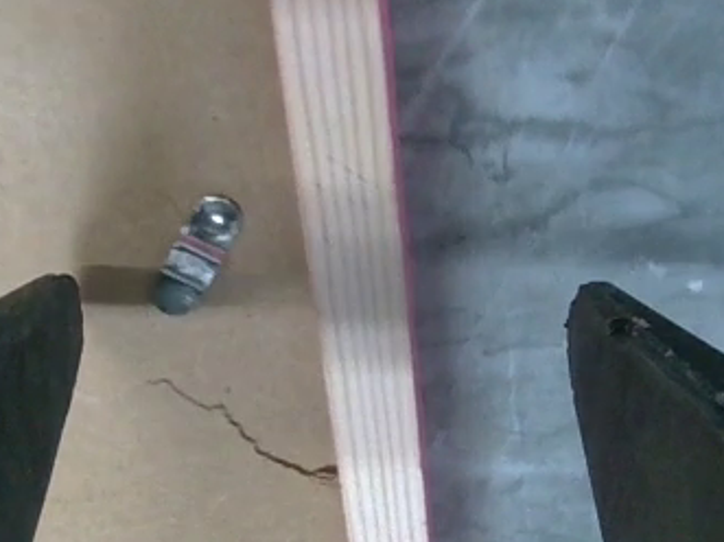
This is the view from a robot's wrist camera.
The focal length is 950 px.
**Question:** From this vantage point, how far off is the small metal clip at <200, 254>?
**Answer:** About 0.153 m.

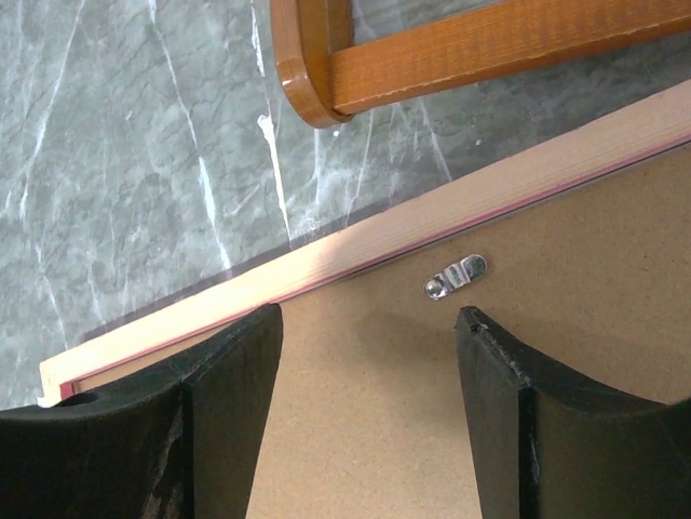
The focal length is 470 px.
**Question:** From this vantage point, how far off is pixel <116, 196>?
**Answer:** About 0.253 m.

